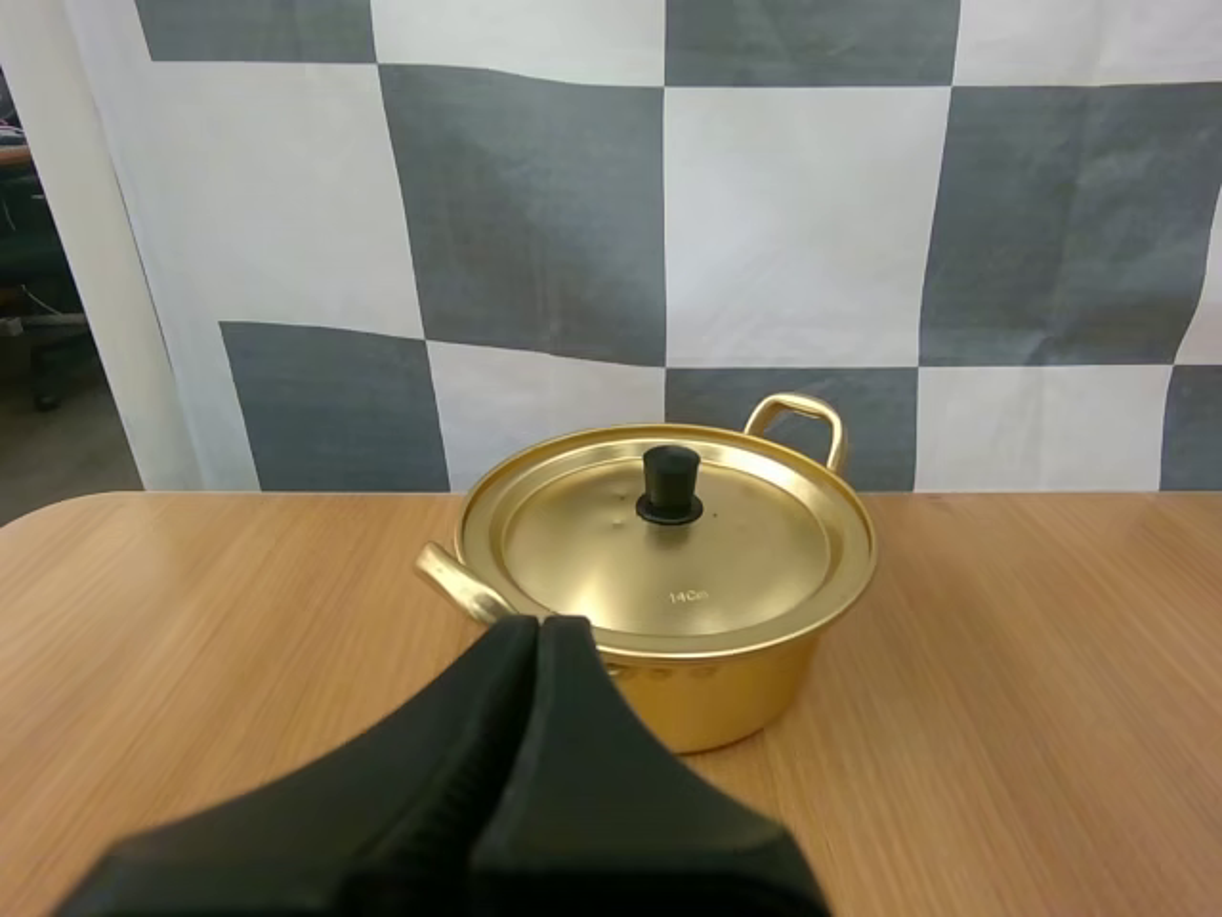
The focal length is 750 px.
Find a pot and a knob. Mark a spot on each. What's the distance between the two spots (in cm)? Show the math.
Pot: pixel (667, 660), depth ≈ 23.7 cm
Knob: pixel (667, 482), depth ≈ 29.3 cm
Offset across the image ≈ 5.5 cm
Depth offset = 29.3 - 23.7 = 5.6 cm
Total distance = √(offset across the image² + depth offset²) = √(5.5² + 5.6²) = 7.8 cm
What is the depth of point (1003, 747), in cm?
28.9
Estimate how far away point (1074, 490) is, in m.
0.468
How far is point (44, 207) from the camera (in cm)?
240.4
